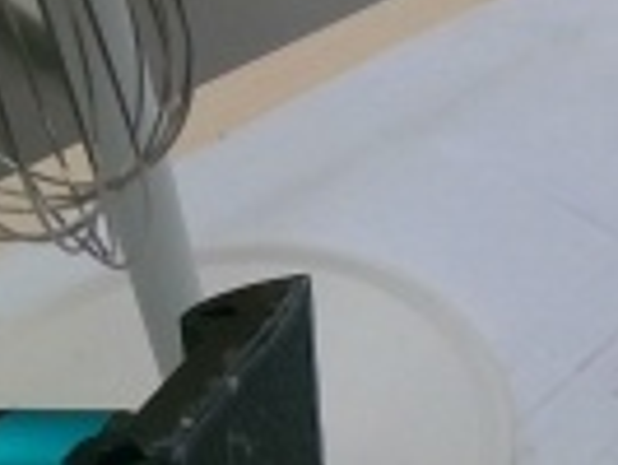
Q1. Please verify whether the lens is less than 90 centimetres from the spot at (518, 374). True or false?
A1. True

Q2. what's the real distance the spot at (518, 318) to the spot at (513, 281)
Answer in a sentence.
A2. The straight-line distance between the spot at (518, 318) and the spot at (513, 281) is 23 millimetres.

